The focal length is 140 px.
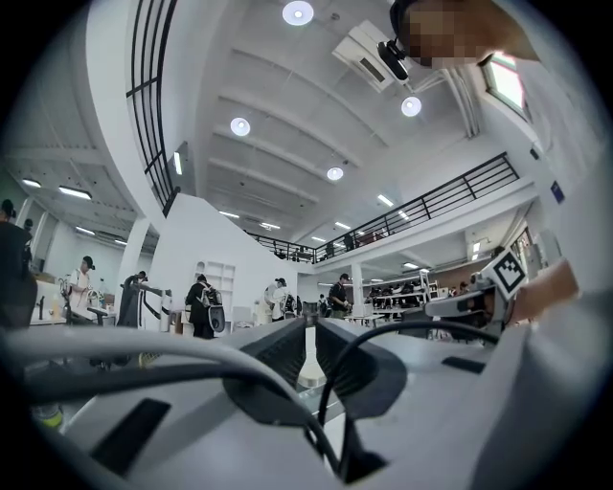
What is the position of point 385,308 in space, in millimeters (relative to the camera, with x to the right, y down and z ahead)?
(2505, 2092, 4124)

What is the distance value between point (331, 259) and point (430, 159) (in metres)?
4.992

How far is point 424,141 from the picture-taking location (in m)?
3.319

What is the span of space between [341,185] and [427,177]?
372.0 centimetres

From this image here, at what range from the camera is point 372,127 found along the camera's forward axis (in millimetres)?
3733

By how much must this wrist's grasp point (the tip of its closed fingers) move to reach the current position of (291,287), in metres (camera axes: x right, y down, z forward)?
(-0.524, 1.314, 4.302)

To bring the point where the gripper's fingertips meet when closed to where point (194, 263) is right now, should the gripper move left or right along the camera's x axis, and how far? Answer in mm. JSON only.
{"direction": "left", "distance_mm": 2722}

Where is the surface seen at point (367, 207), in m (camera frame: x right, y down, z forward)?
(3.001, -1.884, 6.899)

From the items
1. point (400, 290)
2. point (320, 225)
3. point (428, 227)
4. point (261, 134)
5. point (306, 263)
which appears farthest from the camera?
point (320, 225)

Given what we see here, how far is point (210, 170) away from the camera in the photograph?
17.377ft

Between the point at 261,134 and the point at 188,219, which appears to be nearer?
the point at 188,219

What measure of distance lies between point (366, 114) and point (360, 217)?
5205mm

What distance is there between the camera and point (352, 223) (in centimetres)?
838.9

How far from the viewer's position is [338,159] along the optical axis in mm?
5277

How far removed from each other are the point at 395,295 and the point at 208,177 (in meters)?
8.651

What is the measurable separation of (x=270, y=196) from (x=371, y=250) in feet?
17.980

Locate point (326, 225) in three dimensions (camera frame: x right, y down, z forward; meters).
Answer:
(1.082, -1.134, 8.551)

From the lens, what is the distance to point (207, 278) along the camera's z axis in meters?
2.991

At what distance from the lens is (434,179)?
319.0 centimetres

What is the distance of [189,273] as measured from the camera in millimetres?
2786

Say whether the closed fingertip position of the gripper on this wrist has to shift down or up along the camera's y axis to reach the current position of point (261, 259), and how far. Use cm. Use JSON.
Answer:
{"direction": "down", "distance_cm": 40.2}

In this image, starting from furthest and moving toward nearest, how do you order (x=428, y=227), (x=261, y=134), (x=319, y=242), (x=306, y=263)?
(x=319, y=242)
(x=306, y=263)
(x=261, y=134)
(x=428, y=227)

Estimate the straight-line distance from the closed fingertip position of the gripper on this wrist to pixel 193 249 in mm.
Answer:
4068

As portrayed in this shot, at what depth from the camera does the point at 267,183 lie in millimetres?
6183

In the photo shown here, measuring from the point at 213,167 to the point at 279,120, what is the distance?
3.507 metres

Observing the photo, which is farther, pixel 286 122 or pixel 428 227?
pixel 286 122

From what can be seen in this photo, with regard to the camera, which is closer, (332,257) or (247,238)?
(247,238)
